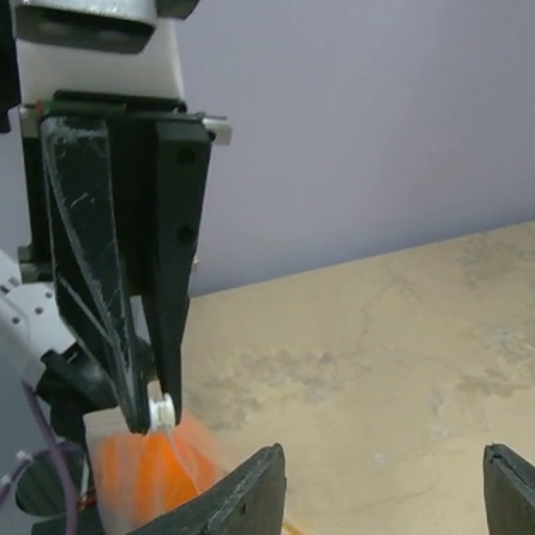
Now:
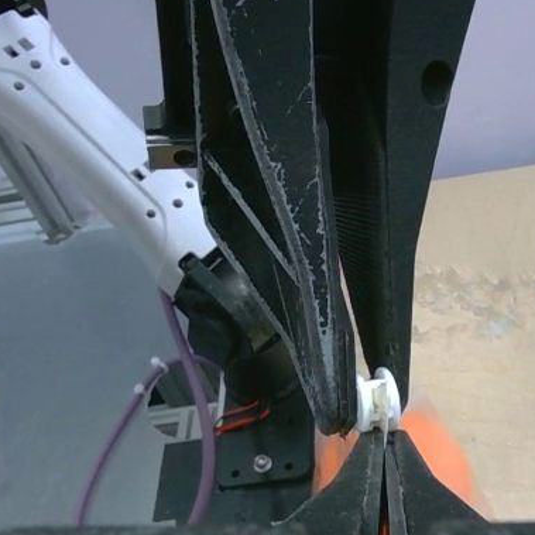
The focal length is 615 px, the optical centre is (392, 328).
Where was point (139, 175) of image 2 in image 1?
[4, 290]
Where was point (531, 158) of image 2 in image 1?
[350, 256]
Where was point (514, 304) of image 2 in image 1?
[335, 372]
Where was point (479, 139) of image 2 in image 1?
[305, 243]
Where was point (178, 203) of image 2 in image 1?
[39, 310]
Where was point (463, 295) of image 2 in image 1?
[294, 370]
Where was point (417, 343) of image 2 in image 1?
[254, 411]
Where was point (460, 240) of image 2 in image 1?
[292, 326]
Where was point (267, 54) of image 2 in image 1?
[78, 220]
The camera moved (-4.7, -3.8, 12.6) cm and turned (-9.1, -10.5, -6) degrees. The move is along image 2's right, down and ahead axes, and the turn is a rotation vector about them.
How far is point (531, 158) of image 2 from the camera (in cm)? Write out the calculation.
In image 1: (350, 256)
Lens distortion: small
Without the rotation = (350, 256) rotated by (9.1, 10.5, 6) degrees = (477, 155)
Shift in x = 477 - 531 = -54 px
Pixels from centre = 477 - 392 = 85 px
Depth = (focal length * move right - pixels from centre * move ahead) / shift = (615 * (-4.7) - 85 * 12.6) / (-54) = (-2890.5 - 1071) / (-54) = -3961.5 / (-54) = 73.4 cm
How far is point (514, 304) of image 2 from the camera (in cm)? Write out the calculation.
In image 1: (335, 372)
Lens distortion: small
Without the rotation = (335, 372) rotated by (9.1, 10.5, 6) degrees = (449, 274)
Shift in x = 449 - 514 = -65 px
Pixels from centre = 449 - 392 = 57 px
Depth = (focal length * move right - pixels from centre * move ahead) / shift = (615 * (-4.7) - 57 * 12.6) / (-65) = (-2890.5 - 718.2) / (-65) = -3608.7 / (-65) = 55.5 cm
